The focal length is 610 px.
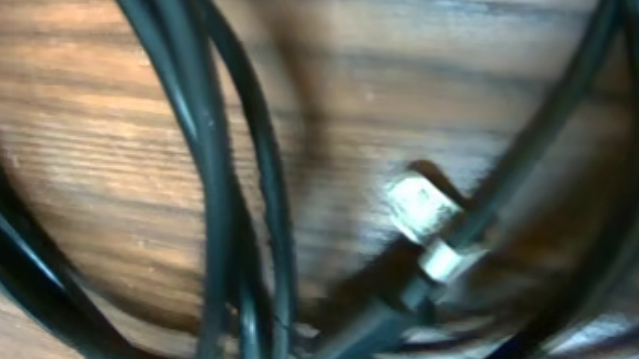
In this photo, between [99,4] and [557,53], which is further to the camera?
[99,4]

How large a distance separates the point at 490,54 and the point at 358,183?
29 millimetres

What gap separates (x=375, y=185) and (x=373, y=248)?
0.48 inches

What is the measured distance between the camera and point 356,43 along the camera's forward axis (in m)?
0.093

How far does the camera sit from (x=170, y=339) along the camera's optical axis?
0.453 feet

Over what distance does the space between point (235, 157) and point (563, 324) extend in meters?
0.060

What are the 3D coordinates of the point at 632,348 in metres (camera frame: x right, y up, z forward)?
(0.048, -0.026, 0.097)

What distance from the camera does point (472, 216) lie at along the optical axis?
0.096 metres

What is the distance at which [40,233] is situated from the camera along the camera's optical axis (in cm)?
13.6

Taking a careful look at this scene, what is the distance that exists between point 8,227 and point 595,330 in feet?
0.389

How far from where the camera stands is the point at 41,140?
0.414 feet

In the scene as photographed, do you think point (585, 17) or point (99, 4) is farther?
point (99, 4)

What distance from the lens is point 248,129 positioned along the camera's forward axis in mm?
99

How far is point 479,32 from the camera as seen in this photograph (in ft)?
0.282

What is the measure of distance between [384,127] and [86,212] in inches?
2.85

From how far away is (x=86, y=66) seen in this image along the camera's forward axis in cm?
11.3

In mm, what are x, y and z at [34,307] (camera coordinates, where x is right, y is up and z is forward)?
(-67, -30, 135)

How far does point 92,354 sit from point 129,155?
0.051m

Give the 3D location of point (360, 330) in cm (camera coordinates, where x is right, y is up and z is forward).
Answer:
(0.7, -2.7, 10.7)

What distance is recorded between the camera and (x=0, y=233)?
132 millimetres

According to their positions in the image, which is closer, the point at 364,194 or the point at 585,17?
the point at 585,17
